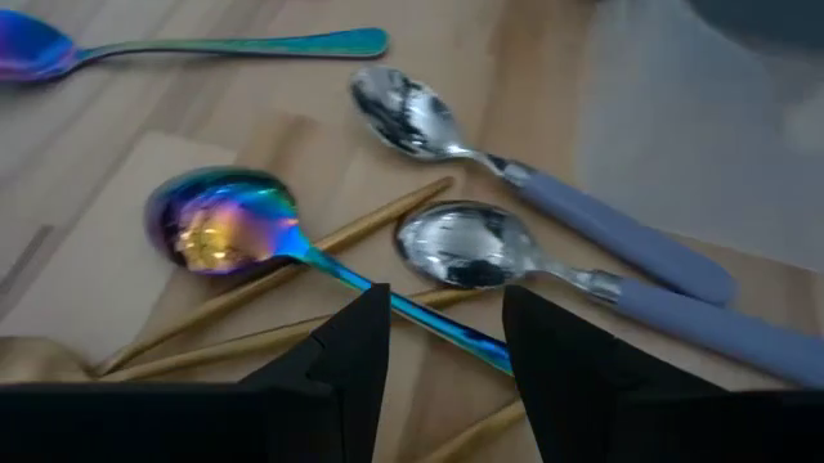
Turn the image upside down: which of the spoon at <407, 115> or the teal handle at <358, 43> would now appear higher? The spoon
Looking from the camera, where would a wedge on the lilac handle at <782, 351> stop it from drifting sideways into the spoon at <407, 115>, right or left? Left
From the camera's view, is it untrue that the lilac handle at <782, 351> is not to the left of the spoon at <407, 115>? No
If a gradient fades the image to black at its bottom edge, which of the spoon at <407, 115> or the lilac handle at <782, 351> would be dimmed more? The lilac handle
